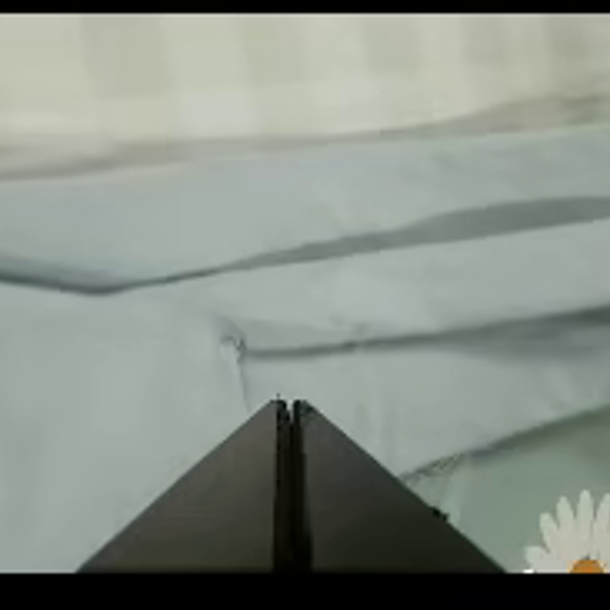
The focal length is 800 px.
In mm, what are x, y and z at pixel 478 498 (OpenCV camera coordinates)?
(95, 106, 439)

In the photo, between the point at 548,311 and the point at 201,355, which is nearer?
the point at 201,355

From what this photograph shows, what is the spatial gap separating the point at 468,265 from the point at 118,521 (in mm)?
237

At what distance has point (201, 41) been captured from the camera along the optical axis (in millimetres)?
369

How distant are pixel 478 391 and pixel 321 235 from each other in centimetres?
13.1

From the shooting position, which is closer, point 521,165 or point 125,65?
point 125,65

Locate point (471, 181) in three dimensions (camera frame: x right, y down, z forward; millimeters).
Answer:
(95, -71, 459)

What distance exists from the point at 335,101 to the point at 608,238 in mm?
225

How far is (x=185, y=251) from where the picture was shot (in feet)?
1.162

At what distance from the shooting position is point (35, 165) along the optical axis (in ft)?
1.054

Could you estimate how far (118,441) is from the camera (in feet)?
1.081

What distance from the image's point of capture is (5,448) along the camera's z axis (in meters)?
0.305

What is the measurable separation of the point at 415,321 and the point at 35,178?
0.674 feet

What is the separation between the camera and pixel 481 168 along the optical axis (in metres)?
0.465

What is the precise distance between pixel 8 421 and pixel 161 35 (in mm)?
181

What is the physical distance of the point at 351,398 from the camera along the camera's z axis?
1.305ft

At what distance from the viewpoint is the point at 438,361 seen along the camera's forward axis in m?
0.432

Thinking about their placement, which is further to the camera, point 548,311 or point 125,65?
point 548,311

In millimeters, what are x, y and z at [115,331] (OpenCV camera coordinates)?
(-79, 11, 333)

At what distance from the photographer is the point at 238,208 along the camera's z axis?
1.219 feet

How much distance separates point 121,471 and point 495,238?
0.254 meters
